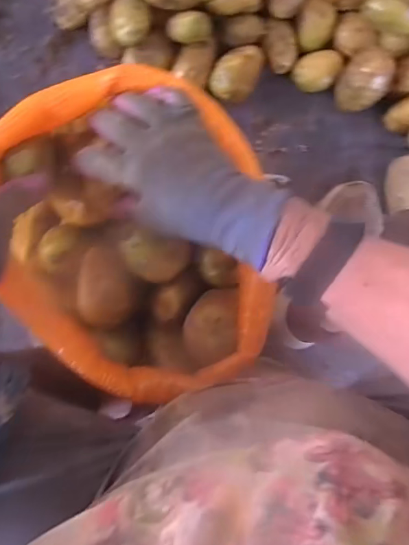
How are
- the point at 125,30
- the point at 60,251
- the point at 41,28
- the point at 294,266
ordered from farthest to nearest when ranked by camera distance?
the point at 41,28
the point at 125,30
the point at 60,251
the point at 294,266

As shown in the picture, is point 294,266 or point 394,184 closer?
point 294,266

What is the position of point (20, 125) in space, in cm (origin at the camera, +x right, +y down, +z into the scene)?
(-14.7, -11.8, 30.2)

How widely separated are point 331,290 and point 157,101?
189mm

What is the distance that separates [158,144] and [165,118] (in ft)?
0.088

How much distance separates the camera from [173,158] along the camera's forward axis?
286mm

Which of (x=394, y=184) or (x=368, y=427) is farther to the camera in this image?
(x=394, y=184)

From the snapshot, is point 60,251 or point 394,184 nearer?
point 60,251

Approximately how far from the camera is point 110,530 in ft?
0.752

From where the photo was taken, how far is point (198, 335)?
16.47 inches

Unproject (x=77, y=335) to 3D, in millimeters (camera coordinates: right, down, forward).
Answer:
(-116, 55, 369)

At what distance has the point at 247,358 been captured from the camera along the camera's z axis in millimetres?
413

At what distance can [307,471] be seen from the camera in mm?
205

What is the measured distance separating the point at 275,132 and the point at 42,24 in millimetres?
426

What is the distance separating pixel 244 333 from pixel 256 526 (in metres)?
0.223

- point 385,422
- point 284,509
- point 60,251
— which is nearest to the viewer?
point 284,509

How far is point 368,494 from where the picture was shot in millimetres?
195

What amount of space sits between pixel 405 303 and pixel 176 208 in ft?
0.500

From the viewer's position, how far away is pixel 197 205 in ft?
0.951

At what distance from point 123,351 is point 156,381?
0.052m

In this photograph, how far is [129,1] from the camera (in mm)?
530

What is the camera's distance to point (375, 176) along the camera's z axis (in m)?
0.655

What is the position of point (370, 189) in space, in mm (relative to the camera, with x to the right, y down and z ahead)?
(237, -126, 621)
